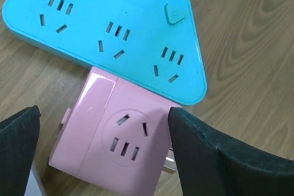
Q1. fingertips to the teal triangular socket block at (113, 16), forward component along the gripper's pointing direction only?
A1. 2.7 inches

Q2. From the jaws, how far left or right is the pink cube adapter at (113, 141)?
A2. 0.2 inches to the right

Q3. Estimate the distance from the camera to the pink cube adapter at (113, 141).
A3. 5.5 inches

